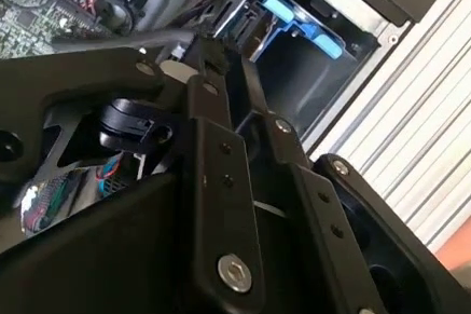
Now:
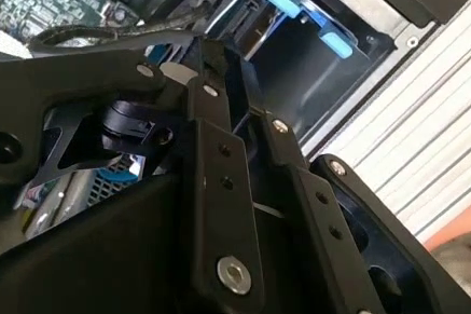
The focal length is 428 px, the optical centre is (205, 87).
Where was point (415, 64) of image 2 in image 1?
[392, 89]
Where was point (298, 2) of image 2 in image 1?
[291, 8]
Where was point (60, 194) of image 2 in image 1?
hidden
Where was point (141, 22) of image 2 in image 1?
hidden
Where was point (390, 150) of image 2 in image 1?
[378, 175]
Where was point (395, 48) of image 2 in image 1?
[378, 45]
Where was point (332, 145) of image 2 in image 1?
hidden
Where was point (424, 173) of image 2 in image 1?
[411, 197]
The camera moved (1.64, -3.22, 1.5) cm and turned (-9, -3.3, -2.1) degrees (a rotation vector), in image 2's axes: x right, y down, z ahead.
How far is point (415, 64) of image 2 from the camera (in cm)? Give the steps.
Match in image 1: (392, 89)
Lens distortion: small
With the camera's turn undone = (392, 89) rotated by (9, 3.3, 2.1) degrees = (425, 28)
Parallax in y = 28 - 64 = -36 px
Pixels from centre = 28 - 87 = -59 px
Depth = (focal length · move down - pixels from centre · move ahead) / parallax = (428 · (-3.22) - (-59) · 1.5) / (-36) = (-1378.16 - (-88.5)) / (-36) = -1289.66 / (-36) = 35.8 cm
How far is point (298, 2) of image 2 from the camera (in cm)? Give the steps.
Match in image 1: (291, 8)
Lens distortion: small
With the camera's turn undone = (291, 8) rotated by (9, 3.3, 2.1) degrees = (326, -62)
Parallax in y = -62 - 2 = -64 px
Pixels from centre = -62 - 87 = -149 px
Depth = (focal length · move down - pixels from centre · move ahead) / parallax = (428 · (-3.22) - (-149) · 1.5) / (-64) = (-1378.16 - (-223.5)) / (-64) = -1154.66 / (-64) = 18.0 cm
